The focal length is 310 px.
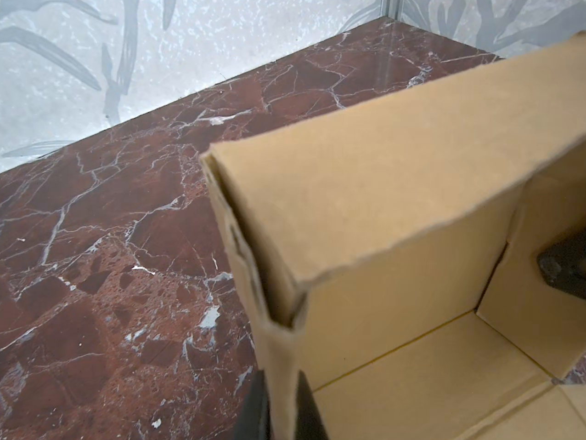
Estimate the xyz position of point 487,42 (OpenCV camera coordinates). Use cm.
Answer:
(35.0, -30.0, 56.6)

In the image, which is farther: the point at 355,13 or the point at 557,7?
the point at 355,13

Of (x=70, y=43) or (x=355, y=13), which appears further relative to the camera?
(x=355, y=13)

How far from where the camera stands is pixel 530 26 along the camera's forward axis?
50.6 cm

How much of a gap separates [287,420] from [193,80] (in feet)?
1.871

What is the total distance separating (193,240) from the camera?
0.323 metres

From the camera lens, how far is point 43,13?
0.387 metres

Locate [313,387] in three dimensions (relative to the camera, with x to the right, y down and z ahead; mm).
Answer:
(10, 81, 163)

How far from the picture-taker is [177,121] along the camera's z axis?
46.6cm

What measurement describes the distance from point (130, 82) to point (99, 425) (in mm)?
455

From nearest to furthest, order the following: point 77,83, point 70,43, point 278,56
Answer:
point 70,43 < point 77,83 < point 278,56

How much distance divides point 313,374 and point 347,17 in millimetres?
683

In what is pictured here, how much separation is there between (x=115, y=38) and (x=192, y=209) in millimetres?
301

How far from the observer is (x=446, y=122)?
0.266ft

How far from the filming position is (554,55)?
10.6 centimetres

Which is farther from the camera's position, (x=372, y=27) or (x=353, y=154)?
(x=372, y=27)

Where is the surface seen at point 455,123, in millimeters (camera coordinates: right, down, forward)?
(41, -23, 80)

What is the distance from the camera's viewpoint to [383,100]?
0.296 ft

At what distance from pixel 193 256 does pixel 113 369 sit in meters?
0.110

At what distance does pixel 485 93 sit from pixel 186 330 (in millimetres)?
258

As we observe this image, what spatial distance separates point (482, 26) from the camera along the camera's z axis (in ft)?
1.838

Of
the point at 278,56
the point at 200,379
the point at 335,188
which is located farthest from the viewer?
the point at 278,56

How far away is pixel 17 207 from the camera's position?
378mm
